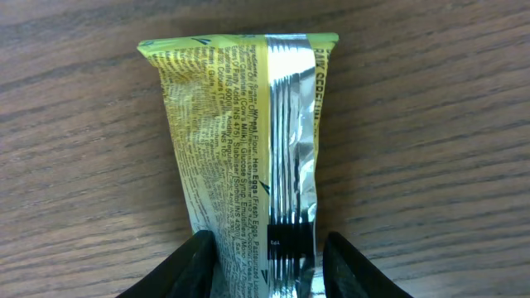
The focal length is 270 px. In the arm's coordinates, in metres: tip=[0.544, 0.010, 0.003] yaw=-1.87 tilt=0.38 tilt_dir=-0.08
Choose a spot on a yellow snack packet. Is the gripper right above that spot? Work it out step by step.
Yellow snack packet: at (243, 81)
Going straight down, the gripper lands at: (264, 244)
Offset right in the image ≈ -0.004 m
Offset up in the image ≈ 0.054 m
Image right, in the arm's axes = (cos(yaw), sin(yaw)) = (cos(-1.87), sin(-1.87)) = (-0.295, -0.956)
Image up, in the arm's axes = (-sin(yaw), cos(yaw)) = (0.956, -0.295)
Move = offset right × image right + offset up × image up = -0.004 × (-0.295, -0.956) + 0.054 × (0.956, -0.295) = (0.053, -0.012) m
Target = tip + move = (0.544, 0.010) + (0.053, -0.012) = (0.597, -0.002) m
Length of the move = √(0.053² + (-0.012)²) = 0.054 m
Lined up (within 0.02 m)? 0.054 ≥ 0.02, so no
